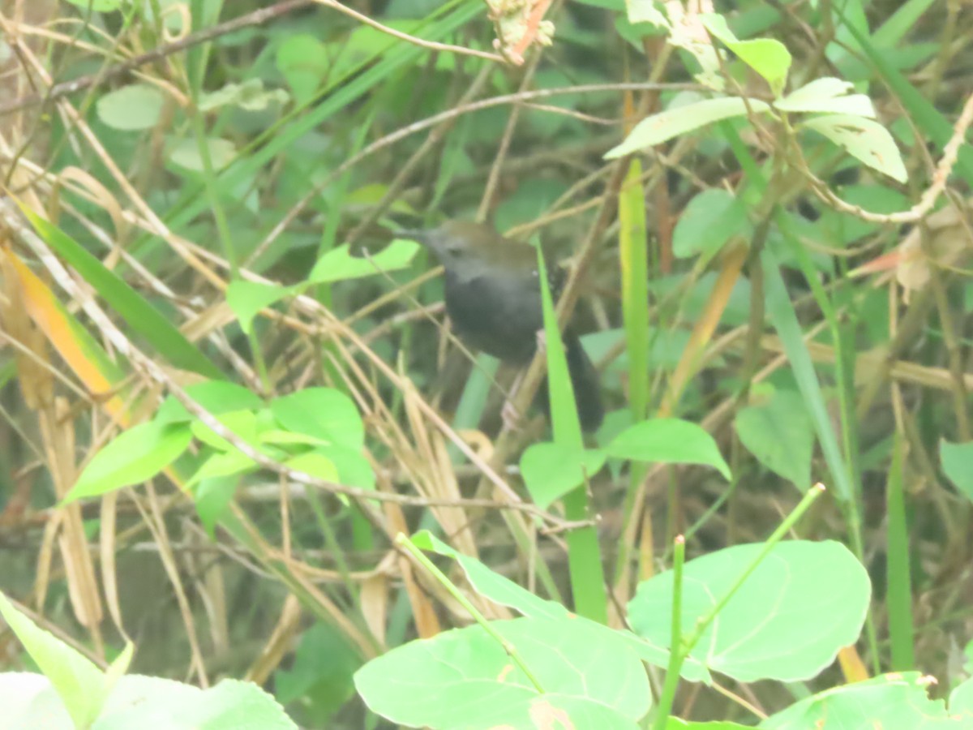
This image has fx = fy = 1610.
How far into the scene is the bird @ (506, 302), counting from the camera? Roughly is fine. Answer: about 33 inches
which is nearer, the spot at (224, 432) or the spot at (772, 406) Answer: the spot at (224, 432)
What's the distance to the spot at (873, 307) from the camera position? Roughly is fine. Answer: about 25 inches
How far off is the spot at (422, 342) from whoever took this picture? Roughly is fine. Answer: about 32 inches
What's the spatial distance between the spot at (422, 342) and the bird @ (506, 302)? Roughly is fine. Answer: about 2 inches
how far apart the spot at (873, 307) and the spot at (772, 406)
Roughly is fine. Answer: about 3 inches
